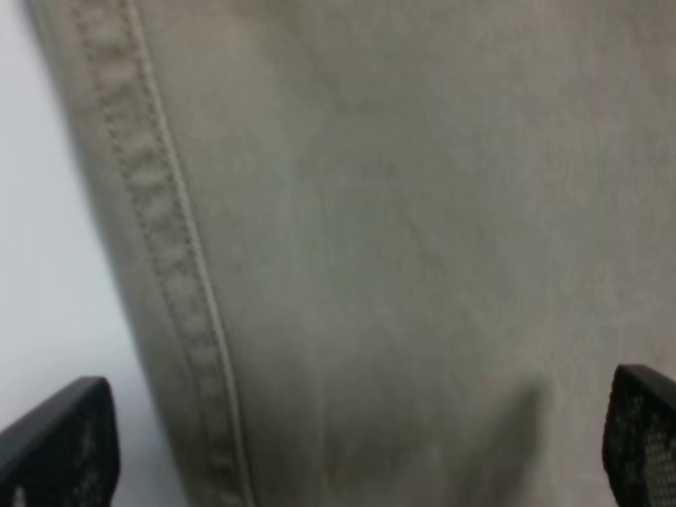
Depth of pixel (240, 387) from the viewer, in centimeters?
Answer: 11.1 centimeters
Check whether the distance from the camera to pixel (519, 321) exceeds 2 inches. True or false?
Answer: true
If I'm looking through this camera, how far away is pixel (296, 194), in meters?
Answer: 0.112 meters
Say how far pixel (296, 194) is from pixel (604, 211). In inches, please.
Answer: 2.5 inches
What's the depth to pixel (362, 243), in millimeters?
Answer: 119 millimeters
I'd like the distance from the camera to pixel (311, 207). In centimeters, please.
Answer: 11.4 centimeters
